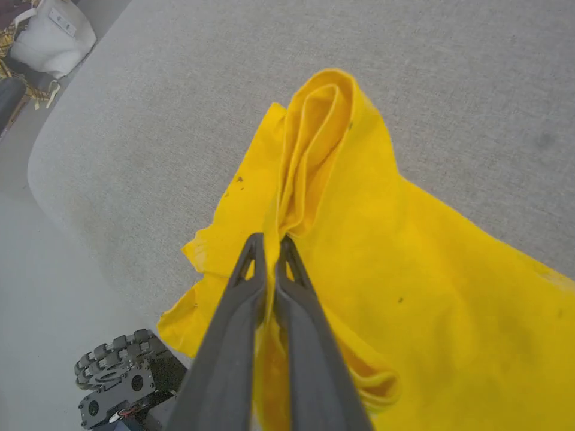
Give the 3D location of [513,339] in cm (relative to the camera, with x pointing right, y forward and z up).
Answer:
(11.0, 15.1, -6.1)

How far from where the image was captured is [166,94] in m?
0.32

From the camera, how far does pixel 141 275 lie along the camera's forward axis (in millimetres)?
275

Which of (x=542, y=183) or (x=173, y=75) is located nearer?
(x=542, y=183)

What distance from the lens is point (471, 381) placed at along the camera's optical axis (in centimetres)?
15.3

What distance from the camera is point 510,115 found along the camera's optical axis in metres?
0.20

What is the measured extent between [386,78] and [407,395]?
0.697 feet

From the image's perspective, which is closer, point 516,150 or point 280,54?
point 516,150

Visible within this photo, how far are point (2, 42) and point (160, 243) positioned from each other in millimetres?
1306

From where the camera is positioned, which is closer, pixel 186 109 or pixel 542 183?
pixel 542 183

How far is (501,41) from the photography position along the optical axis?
21.5cm

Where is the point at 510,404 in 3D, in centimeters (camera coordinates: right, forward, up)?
(10.6, 14.6, -9.0)

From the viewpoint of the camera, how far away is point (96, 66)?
0.40 metres

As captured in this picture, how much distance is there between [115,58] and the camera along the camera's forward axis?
0.39 meters

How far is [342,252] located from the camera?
170 mm

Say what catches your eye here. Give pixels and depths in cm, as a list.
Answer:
- garment (354,239): 17.0 cm

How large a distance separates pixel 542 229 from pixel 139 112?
14.68 inches

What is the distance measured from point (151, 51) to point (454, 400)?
0.45 metres
